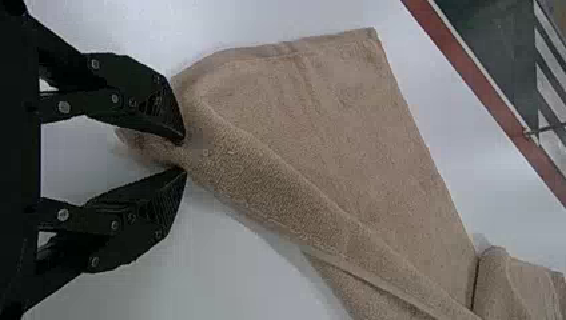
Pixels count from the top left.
Estimate depth: the spot at pixel (398, 240). [mm]
Answer: Around 293 mm.
Is it the spot at pixel (334, 74) or the spot at pixel (147, 256) that's closer to the camera?
Answer: The spot at pixel (147, 256), it seems.
What depth does the camera see the spot at pixel (410, 274) at? [mm]
Answer: Estimated at 276 mm.
How far is the spot at pixel (430, 219) from me, looking through this camera? [mm]
Answer: Roughly 331 mm from the viewpoint.
Could you estimate how far the spot at pixel (174, 28) is from the camera? [mm]
Answer: 222 mm, roughly.
Need depth of the spot at pixel (465, 24) from the camera. [mm]
Answer: Its depth is about 2762 mm.
Report the point-to-point distance between the spot at pixel (465, 24) and the spot at pixel (430, 219). [mm]
Answer: Best guess: 3209 mm.
